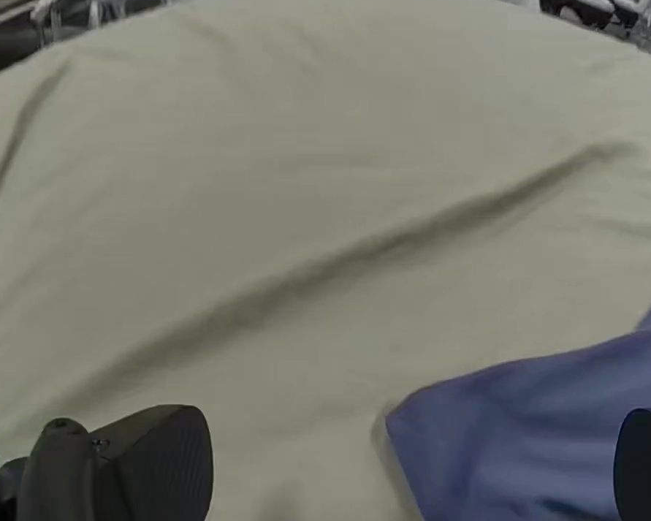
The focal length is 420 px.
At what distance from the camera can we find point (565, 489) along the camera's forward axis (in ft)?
0.399

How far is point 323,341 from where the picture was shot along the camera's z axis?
0.574ft

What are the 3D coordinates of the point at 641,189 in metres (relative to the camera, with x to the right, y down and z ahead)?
(0.251, -0.053, 0.262)

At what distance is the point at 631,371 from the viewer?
15.3 cm

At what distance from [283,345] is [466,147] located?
20.5 centimetres

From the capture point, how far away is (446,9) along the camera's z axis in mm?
664

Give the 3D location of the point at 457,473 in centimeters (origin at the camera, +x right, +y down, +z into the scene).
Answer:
(4.3, 7.7, 13.1)

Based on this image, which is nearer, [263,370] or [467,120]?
[263,370]

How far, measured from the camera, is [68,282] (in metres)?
0.190

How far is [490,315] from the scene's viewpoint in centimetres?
18.3

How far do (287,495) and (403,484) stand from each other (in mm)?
40

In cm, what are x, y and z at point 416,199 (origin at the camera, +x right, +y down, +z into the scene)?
(5.4, -3.7, 24.2)

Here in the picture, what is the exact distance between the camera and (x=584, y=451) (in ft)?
0.432

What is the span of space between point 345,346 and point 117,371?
0.320 feet

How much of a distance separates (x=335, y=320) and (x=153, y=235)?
0.360 ft

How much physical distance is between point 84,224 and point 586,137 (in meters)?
0.403

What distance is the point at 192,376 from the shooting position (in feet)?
0.528

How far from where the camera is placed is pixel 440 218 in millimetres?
230

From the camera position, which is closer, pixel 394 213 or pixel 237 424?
pixel 237 424

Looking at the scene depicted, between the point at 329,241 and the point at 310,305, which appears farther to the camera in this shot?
the point at 329,241

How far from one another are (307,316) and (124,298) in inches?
3.45

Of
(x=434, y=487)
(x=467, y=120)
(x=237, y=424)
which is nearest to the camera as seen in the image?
(x=434, y=487)

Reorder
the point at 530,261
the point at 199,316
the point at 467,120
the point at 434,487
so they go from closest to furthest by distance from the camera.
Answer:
the point at 434,487 < the point at 199,316 < the point at 530,261 < the point at 467,120
